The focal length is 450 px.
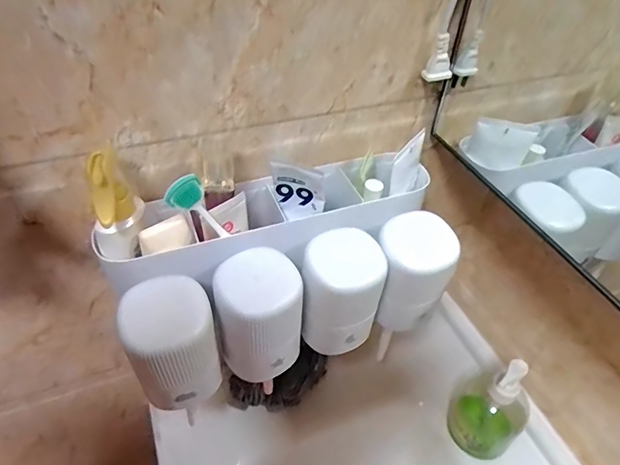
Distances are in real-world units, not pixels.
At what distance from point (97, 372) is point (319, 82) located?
16.05 inches

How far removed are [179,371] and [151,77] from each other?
22.0 centimetres

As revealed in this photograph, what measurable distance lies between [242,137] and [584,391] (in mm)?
467

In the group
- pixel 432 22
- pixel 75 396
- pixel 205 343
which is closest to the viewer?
pixel 205 343

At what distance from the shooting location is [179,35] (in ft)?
1.02

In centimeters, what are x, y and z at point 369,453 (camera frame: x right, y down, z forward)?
(7.9, 29.4, 59.4)

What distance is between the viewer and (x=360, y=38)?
1.179 ft

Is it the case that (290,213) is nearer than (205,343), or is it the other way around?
(205,343)

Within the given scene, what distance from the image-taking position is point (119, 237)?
1.128 feet

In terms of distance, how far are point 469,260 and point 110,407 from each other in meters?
0.52

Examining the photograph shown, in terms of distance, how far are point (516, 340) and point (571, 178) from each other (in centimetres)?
23.3

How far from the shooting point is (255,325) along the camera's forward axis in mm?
343

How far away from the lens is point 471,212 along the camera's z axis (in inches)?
22.71

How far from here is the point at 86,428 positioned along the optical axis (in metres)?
0.58

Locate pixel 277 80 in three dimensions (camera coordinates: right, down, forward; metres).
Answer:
(-0.026, -0.122, 0.359)

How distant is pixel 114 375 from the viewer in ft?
1.74

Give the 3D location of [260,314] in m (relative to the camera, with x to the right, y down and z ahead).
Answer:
(-0.038, 0.062, 0.339)

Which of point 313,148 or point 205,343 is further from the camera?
point 313,148

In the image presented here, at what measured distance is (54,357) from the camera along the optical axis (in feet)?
1.54

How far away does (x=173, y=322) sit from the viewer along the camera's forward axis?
321mm

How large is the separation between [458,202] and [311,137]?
239 millimetres

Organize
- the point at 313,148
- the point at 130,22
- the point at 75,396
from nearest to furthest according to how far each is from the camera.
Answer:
the point at 130,22 → the point at 313,148 → the point at 75,396

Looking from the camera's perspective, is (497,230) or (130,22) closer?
(130,22)
